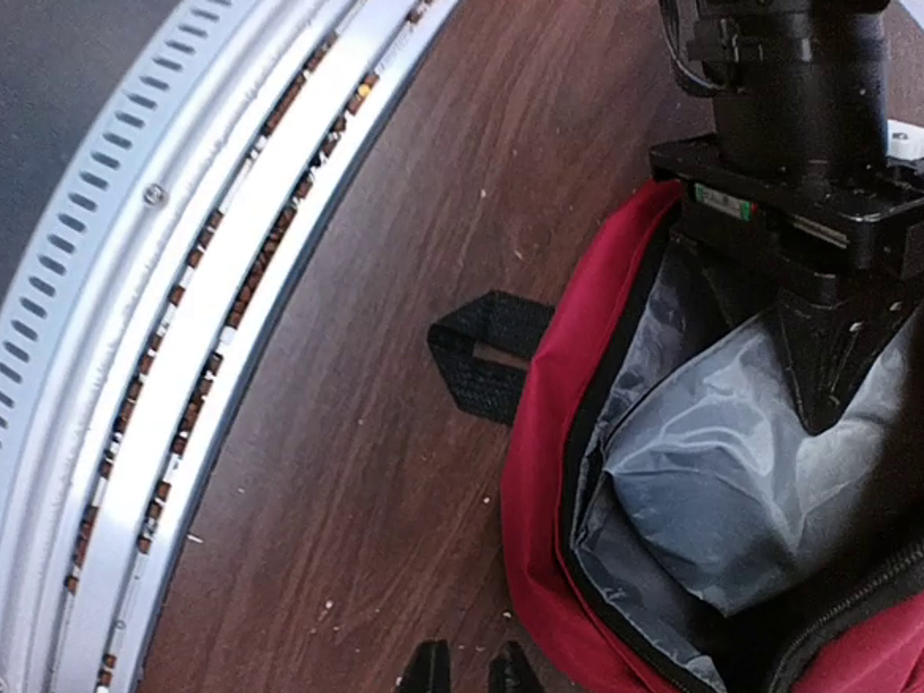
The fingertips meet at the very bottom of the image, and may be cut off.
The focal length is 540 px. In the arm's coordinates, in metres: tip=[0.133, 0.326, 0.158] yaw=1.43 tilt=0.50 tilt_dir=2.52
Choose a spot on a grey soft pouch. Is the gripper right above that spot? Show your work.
Grey soft pouch: pixel (739, 491)
Spot straight below the gripper: (390, 508)
Error right in the picture ≈ 0.114 m
Error up in the picture ≈ 0.013 m
Picture right, in the arm's axes = (cos(yaw), sin(yaw)) = (cos(1.43), sin(1.43)) = (0.140, 0.990)
Picture up, in the arm's axes = (-sin(yaw), cos(yaw)) = (-0.990, 0.140)
Move = error right × picture right + error up × picture up = 0.114 × (0.140, 0.990) + 0.013 × (-0.990, 0.140) = (0.003, 0.115) m
New position = tip + move = (0.133, 0.326) + (0.003, 0.115) = (0.136, 0.441) m
Distance to move = √(0.003² + 0.115²) = 0.115 m
Lined up (within 0.02 m)? 0.115 ≥ 0.02, so no
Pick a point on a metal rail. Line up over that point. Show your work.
Metal rail: pixel (185, 285)
Spot straight below the gripper: (390, 508)
Error right in the picture ≈ -0.091 m
Error up in the picture ≈ 0.100 m
Picture right, in the arm's axes = (cos(yaw), sin(yaw)) = (cos(1.43), sin(1.43)) = (0.140, 0.990)
Picture up, in the arm's axes = (-sin(yaw), cos(yaw)) = (-0.990, 0.140)
Move = error right × picture right + error up × picture up = -0.091 × (0.140, 0.990) + 0.100 × (-0.990, 0.140) = (-0.112, -0.076) m
New position = tip + move = (0.133, 0.326) + (-0.112, -0.076) = (0.021, 0.250) m
Distance to move = √((-0.112)² + (-0.076)²) = 0.135 m
Lined up already (within 0.02 m)? 0.135 ≥ 0.02, so no
